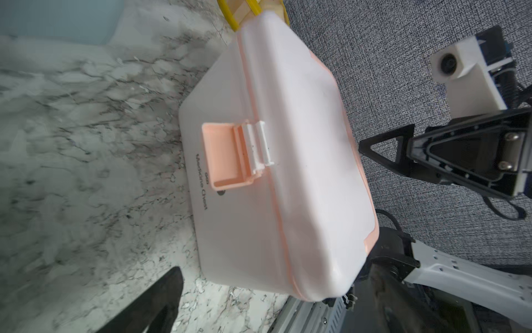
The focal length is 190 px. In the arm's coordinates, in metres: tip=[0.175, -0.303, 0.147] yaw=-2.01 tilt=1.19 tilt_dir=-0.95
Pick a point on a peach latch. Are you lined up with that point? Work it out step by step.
Peach latch: pixel (237, 153)
Spot straight below the gripper: (160, 273)
Gap right in the picture ≈ -0.012 m, ignoring height (the point only appears right of the landing spot because of the viewpoint)
Gap up in the picture ≈ 0.072 m
Picture right, in the arm's axes = (cos(yaw), sin(yaw)) = (cos(-2.01), sin(-2.01)) = (-0.425, -0.905)
Picture up, in the arm's axes = (-sin(yaw), cos(yaw)) = (0.905, -0.425)
Move = gap right × picture right + gap up × picture up = -0.012 × (-0.425, -0.905) + 0.072 × (0.905, -0.425) = (0.070, -0.020) m
New position = tip + move = (0.175, -0.303) + (0.070, -0.020) = (0.245, -0.323) m
Length of the move = √(0.070² + (-0.020)²) = 0.073 m
Lined up (within 0.02 m)? 0.073 ≥ 0.02, so no
